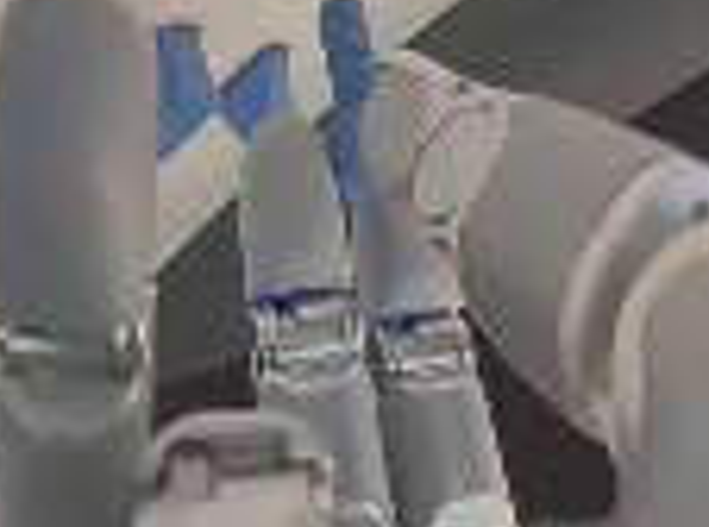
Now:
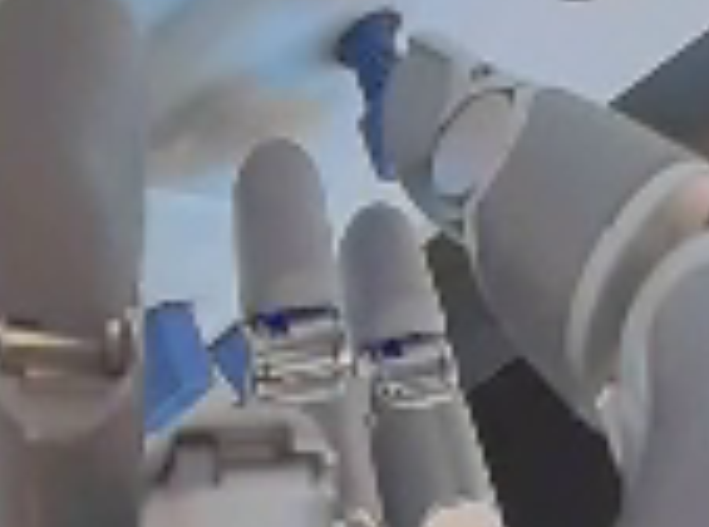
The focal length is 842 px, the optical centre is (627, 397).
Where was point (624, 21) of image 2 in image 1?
out of view
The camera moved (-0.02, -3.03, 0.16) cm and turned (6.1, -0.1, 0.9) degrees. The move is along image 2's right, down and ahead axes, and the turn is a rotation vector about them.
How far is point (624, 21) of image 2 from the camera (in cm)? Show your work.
Same point in image 1: out of view, so can't triangulate
Estimated depth ≈ 20.8 cm
